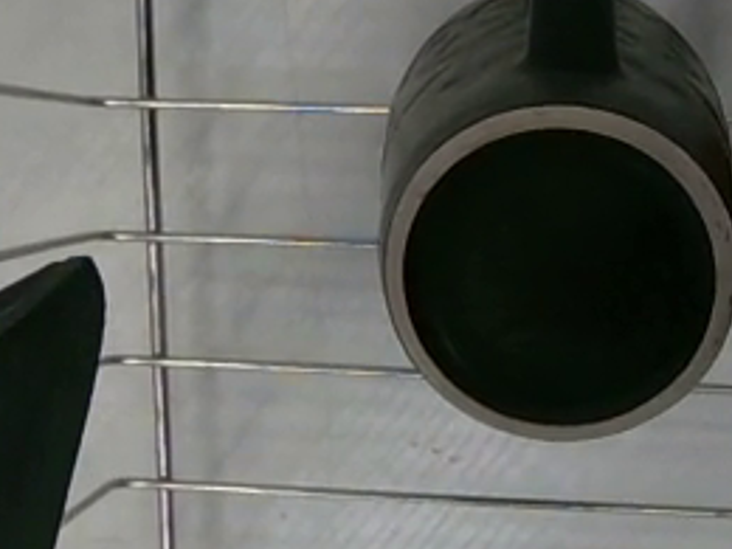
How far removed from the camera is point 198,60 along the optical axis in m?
0.257

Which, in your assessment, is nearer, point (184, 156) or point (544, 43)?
point (544, 43)

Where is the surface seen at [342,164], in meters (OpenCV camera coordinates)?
(-0.006, -0.026, 0.261)

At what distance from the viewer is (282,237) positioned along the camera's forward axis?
0.878ft

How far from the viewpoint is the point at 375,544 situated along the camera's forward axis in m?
0.294

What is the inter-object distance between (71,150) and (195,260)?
0.040 metres

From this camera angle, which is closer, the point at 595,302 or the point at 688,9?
the point at 595,302

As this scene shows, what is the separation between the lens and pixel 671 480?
276mm

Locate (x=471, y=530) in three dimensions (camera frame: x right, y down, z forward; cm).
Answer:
(2.7, 6.4, 28.9)

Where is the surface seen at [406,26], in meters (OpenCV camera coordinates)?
(0.009, -0.056, 0.247)

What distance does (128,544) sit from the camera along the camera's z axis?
30.5 cm

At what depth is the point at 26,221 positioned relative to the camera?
0.277 metres

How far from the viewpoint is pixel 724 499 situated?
0.276m

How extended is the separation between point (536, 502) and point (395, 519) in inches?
1.42

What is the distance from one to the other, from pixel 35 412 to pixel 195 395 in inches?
6.25

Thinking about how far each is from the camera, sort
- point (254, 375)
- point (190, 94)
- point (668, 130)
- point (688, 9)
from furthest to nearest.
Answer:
point (254, 375) → point (190, 94) → point (688, 9) → point (668, 130)

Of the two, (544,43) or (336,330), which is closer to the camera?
(544,43)

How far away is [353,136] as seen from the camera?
0.258 meters

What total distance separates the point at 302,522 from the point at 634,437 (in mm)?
88

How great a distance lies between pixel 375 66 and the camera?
0.825 ft

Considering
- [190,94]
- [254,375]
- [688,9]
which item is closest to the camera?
[688,9]

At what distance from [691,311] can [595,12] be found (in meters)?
0.046

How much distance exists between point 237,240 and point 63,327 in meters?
0.132
